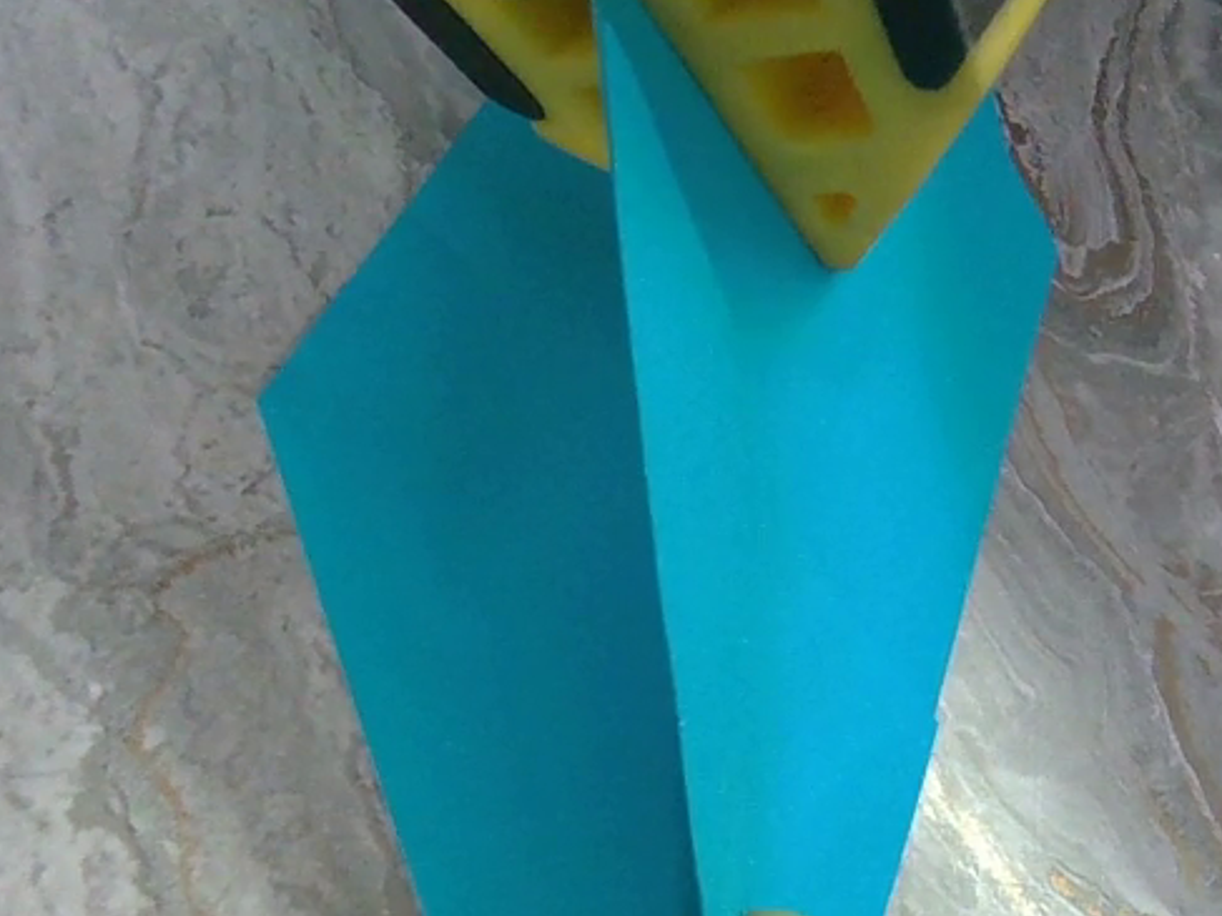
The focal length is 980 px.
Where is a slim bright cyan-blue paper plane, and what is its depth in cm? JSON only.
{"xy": [693, 493], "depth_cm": 8.7}
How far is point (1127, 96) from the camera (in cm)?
21.0
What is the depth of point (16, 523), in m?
0.108
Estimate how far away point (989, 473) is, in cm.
15.5
